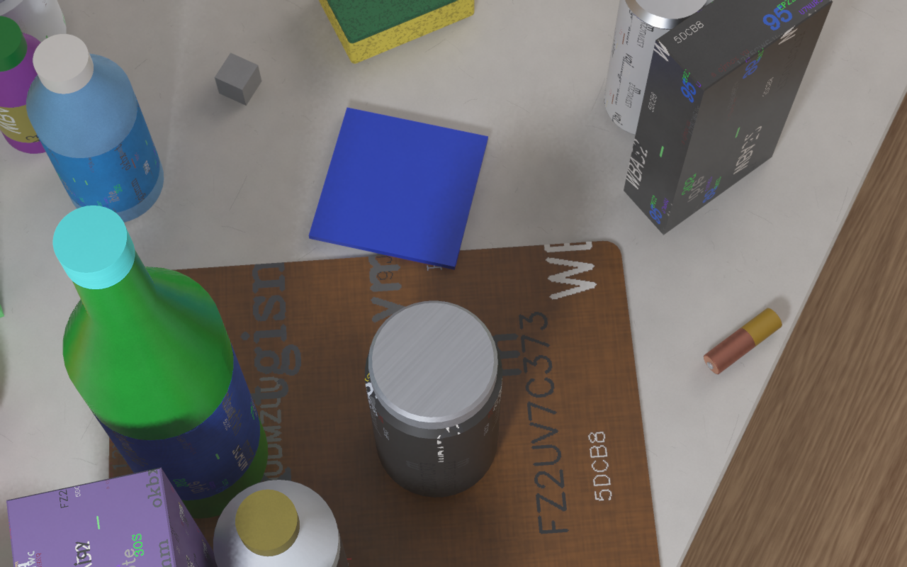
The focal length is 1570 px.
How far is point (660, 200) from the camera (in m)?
0.94
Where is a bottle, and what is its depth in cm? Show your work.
Location: (93, 128)
Endpoints: (45, 151), (138, 104)
Apparent size = sqrt((138 - 45)^2 + (151 - 104)^2) = 104 px
Real size ≈ 5.9 cm
Distance from the camera = focal length * real size / apparent size = 1570 * 5.9 / 104 = 89.1 cm
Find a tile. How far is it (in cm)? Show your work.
Location: (399, 188)
Endpoints: (327, 172), (471, 203)
Apparent size = sqrt((471 - 327)^2 + (203 - 172)^2) = 147 px
Real size ≈ 9.2 cm
Distance from the camera = focal length * real size / apparent size = 1570 * 9.2 / 147 = 98.3 cm
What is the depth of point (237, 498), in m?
0.80
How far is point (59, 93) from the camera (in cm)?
85.9
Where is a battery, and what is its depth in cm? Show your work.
Location: (742, 341)
Endpoints: (708, 367), (777, 314)
Apparent size = sqrt((777 - 708)^2 + (367 - 314)^2) = 87 px
Real size ≈ 5.3 cm
Distance from the camera = focal length * real size / apparent size = 1570 * 5.3 / 87 = 95.6 cm
